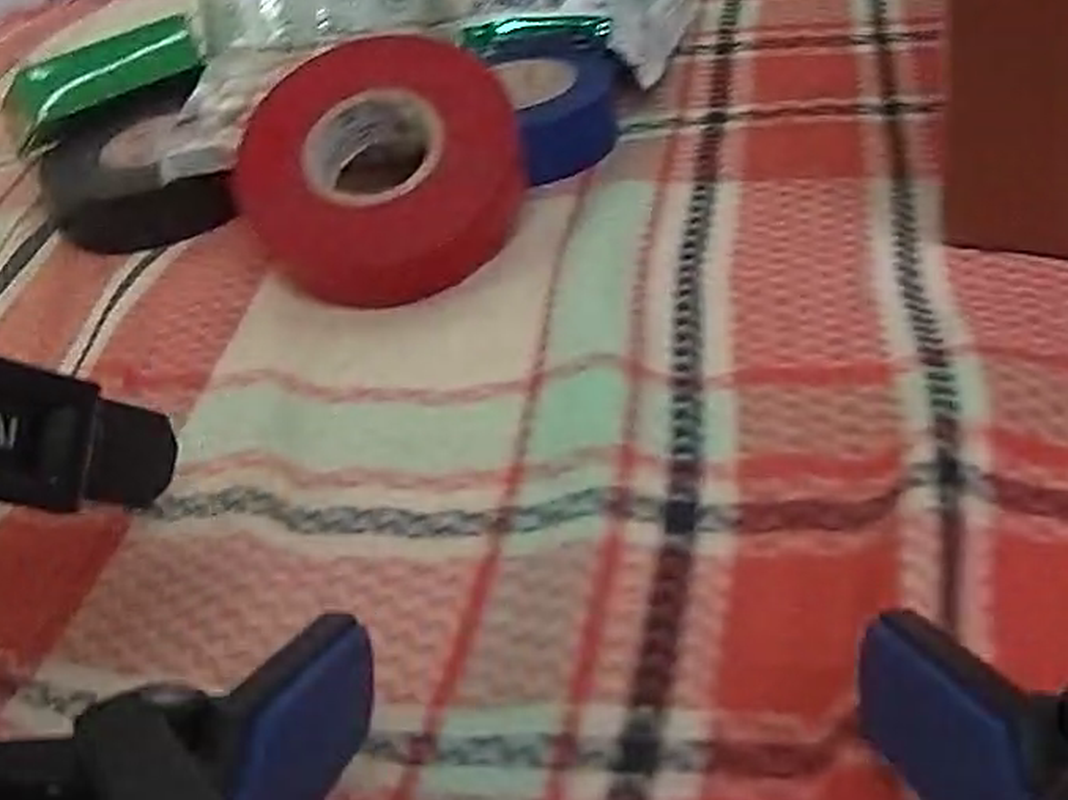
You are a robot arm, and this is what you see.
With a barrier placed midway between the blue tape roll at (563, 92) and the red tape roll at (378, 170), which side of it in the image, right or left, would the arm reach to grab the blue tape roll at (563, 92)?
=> right
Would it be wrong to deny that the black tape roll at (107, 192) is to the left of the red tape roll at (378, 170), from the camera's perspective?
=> yes
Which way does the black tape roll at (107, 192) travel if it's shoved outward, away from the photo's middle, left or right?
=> left
